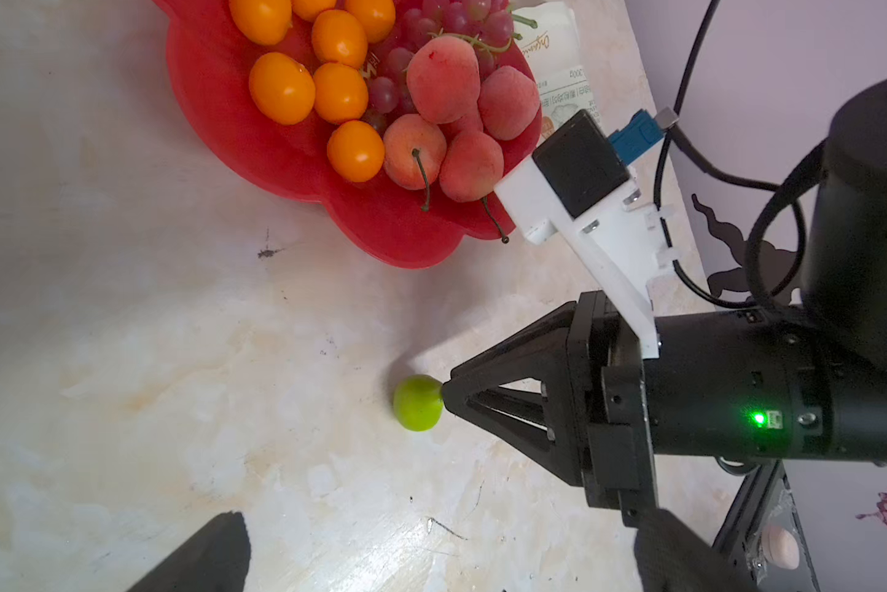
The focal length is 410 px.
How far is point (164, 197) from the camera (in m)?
0.198
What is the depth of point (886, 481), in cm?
55.6
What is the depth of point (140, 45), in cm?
20.2
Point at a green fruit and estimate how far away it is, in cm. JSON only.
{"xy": [418, 405], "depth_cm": 23.6}
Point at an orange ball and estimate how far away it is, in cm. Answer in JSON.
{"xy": [336, 36], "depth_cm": 23.7}
